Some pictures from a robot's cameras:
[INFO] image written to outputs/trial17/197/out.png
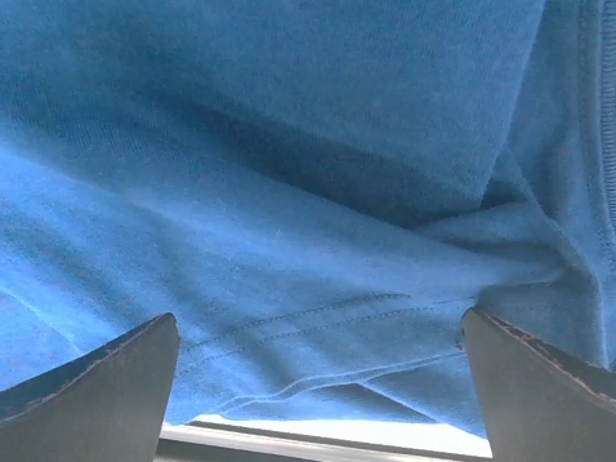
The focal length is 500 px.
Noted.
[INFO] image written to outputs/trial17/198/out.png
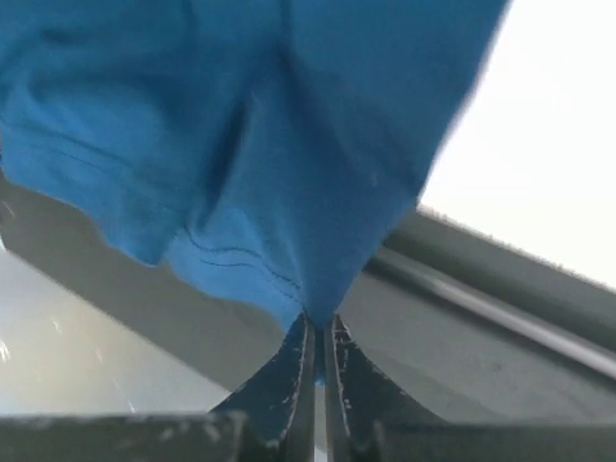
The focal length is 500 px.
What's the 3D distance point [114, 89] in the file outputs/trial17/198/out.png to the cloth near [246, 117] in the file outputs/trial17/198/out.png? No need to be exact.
About 2 inches, straight-line.

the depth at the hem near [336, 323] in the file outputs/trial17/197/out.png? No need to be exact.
Close to 6 inches.

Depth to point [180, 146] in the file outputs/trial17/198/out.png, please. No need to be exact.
Roughly 9 inches.

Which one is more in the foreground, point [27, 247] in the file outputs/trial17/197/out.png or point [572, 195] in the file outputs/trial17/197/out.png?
Point [572, 195] in the file outputs/trial17/197/out.png, it seems.

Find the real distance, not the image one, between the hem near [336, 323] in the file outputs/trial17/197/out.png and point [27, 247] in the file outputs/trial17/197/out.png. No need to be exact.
It comes to 4 inches.

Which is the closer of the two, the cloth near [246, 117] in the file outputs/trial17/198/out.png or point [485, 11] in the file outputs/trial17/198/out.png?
That would be point [485, 11] in the file outputs/trial17/198/out.png.

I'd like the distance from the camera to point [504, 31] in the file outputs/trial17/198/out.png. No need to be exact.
6 inches or so.

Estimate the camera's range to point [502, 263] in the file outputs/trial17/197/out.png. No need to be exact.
Approximately 5 inches.

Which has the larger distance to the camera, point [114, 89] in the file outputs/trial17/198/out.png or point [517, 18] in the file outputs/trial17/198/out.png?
Point [114, 89] in the file outputs/trial17/198/out.png is the more distant one.

